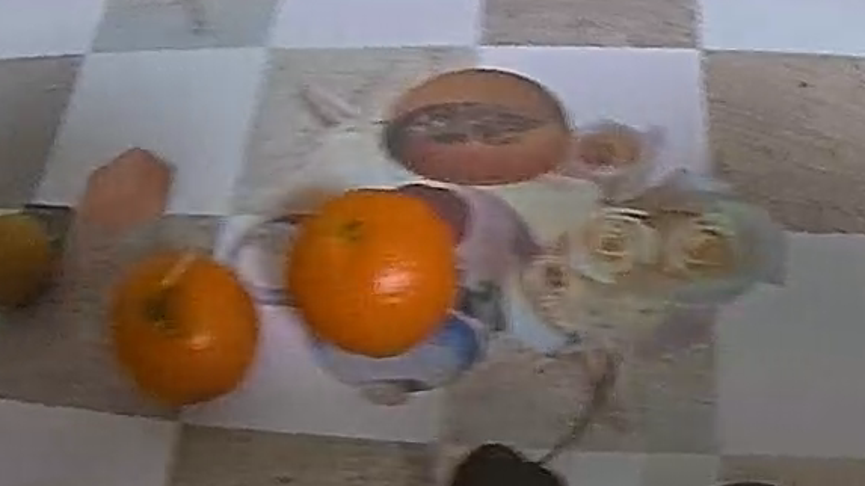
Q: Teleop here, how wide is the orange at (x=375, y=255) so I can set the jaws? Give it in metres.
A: 0.039 metres.
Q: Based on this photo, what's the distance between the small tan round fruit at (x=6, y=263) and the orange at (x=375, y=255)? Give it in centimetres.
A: 10.8 centimetres.
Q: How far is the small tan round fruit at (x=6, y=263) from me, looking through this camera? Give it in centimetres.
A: 23.5 centimetres.
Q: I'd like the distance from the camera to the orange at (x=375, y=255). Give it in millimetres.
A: 208 millimetres.
